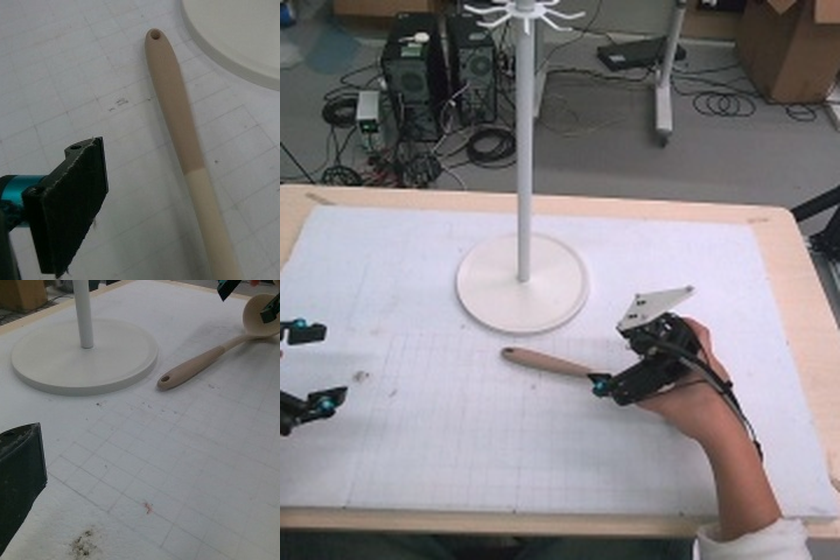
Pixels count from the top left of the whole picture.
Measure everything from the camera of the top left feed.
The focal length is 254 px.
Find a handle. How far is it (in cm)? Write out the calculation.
Pixel: (185, 134)
Edge pixels: (179, 159), (202, 152)
Apparent size = √((202 - 179)² + (159 - 152)²) = 24 px
Real size ≈ 1.6 cm
Depth = focal length × real size / apparent size = 254 × 1.6 / 24 = 16.9 cm
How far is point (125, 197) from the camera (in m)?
0.16
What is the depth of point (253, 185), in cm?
16.6
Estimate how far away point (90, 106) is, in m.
0.19
